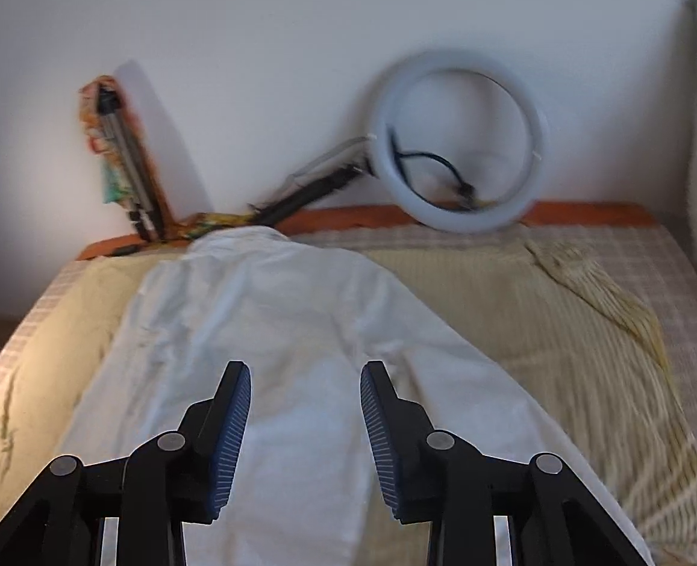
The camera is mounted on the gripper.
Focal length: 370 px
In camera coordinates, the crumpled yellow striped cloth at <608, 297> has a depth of 349 mm.
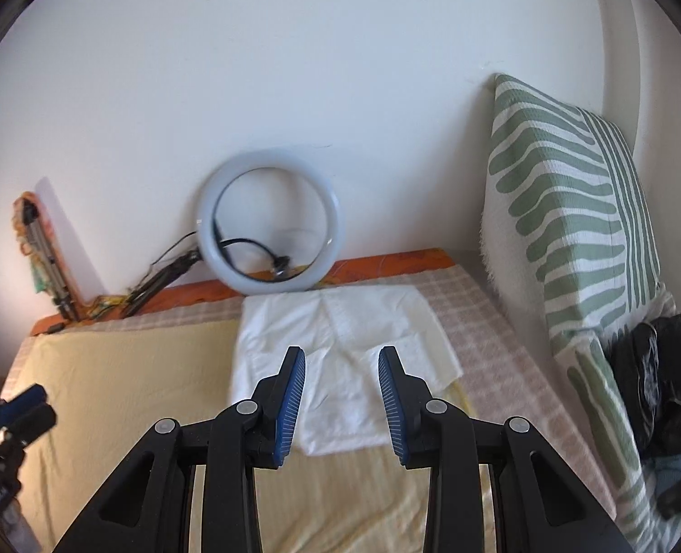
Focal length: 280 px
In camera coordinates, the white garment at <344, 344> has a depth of 334 mm.
